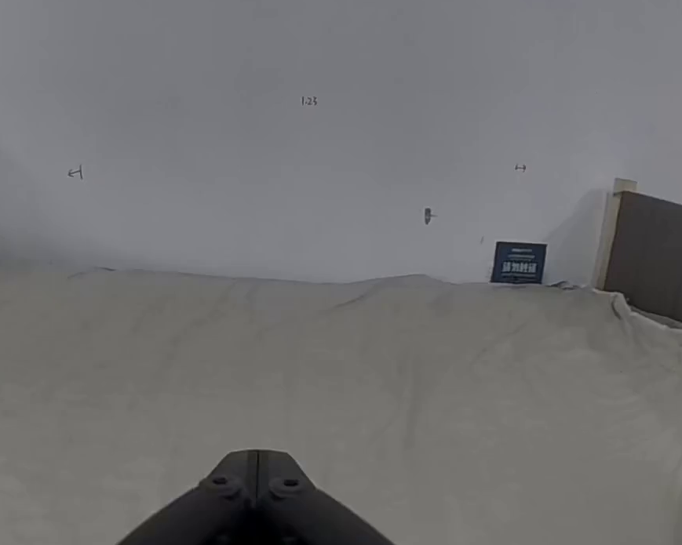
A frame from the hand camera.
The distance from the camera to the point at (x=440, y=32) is 106 cm.
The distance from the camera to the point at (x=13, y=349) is 60 cm.
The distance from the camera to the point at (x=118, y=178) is 107 cm.
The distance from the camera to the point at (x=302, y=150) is 112 cm.
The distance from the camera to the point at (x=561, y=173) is 122 cm.
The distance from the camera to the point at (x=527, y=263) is 128 cm.
